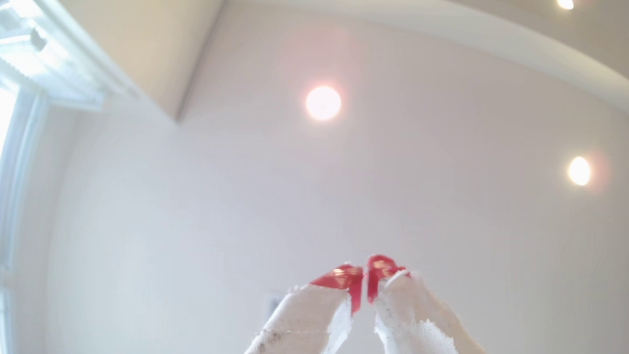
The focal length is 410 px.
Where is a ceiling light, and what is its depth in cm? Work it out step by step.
Pixel: (322, 103)
Edges: (307, 109), (340, 96)
Span in the image = √((340 − 307)² + (109 − 96)²) = 35 px
Real span ≈ 6.8 cm
Distance from the camera = focal length × real span ÷ span in the image = 410 × 6.8 ÷ 35 = 79.7 cm
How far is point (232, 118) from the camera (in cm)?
77.6
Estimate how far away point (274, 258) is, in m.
0.74
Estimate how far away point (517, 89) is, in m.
0.77
